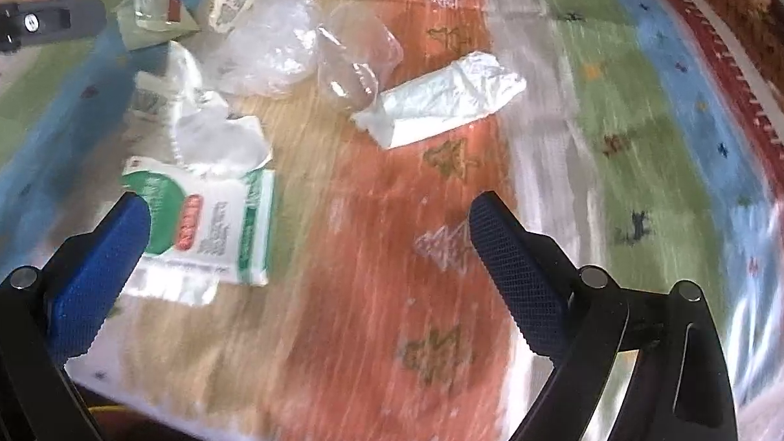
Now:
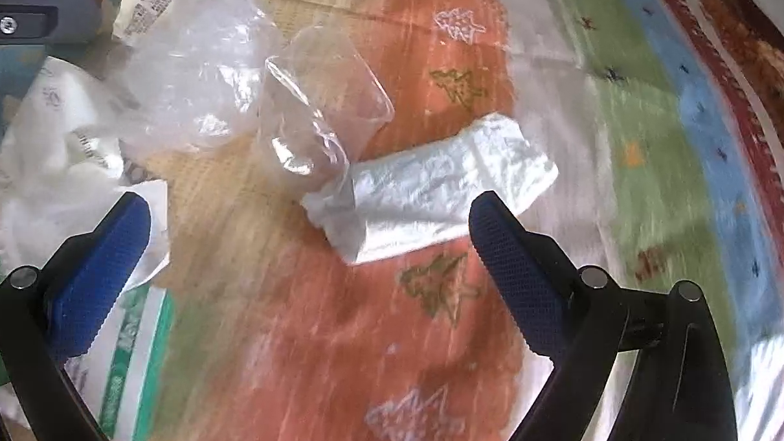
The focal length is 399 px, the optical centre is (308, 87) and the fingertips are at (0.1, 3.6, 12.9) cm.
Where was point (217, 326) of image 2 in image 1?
[306, 197]
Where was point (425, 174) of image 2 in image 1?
[429, 90]
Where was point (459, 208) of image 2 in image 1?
[455, 110]
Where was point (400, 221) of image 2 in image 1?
[417, 119]
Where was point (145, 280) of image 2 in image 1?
[259, 167]
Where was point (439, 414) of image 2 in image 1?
[464, 240]
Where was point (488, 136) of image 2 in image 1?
[470, 64]
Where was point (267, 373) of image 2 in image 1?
[344, 221]
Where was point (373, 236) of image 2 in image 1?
[400, 130]
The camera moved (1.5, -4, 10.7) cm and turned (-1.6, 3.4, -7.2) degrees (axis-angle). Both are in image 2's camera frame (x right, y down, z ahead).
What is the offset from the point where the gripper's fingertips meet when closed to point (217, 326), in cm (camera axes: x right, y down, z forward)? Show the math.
In image 1: (306, 197)
Lens distortion: too large to triangulate
Depth ≈ 14.8 cm
Right of the camera ≈ -4.0 cm
Down from the camera ≈ 10.4 cm
From the fingertips = (right, down, depth) - fingertips = (-4.0, 10.4, 14.8) - (0.1, 3.6, 12.9) = (-4.1, 6.8, 1.9) cm
If I closed now, would that point be between the fingertips? no
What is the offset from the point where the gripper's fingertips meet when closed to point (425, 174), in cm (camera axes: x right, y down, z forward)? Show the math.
In image 1: (429, 90)
Lens distortion: small
Corrected for the turn = (429, 90) rotated by (1.6, -3.4, 7.2) degrees = (403, 92)
Shift in y = 92 - 174 = -82 px
Pixels from centre = 92 - 87 = 5 px
Depth = (focal length × move down - pixels from centre × move ahead) / shift = (399 × (-4) - 5 × 10.7) / (-82) = (-1596 - 53.5) / (-82) = -1649.5 / (-82) = 20.1 cm
Right of the camera ≈ 6.2 cm
Down from the camera ≈ 4.6 cm
From the fingertips = (right, down, depth) - fingertips = (6.2, 4.6, 20.1) - (0.1, 3.6, 12.9) = (6.1, 1.0, 7.2) cm
If I closed now, would that point be between the fingertips? no
